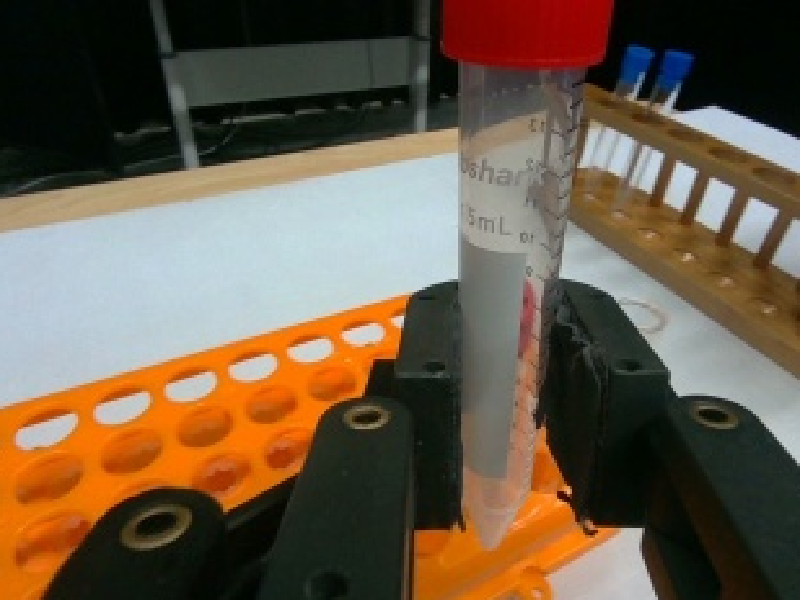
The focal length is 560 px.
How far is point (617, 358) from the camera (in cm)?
7.8
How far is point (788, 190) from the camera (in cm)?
28.9
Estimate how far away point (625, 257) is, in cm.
38.4
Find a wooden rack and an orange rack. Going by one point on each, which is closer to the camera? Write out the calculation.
Wooden rack: at (790, 316), depth ≈ 32.1 cm
Orange rack: at (200, 422), depth ≈ 19.2 cm
Depths: 19.2 < 32.1
Closer: orange rack
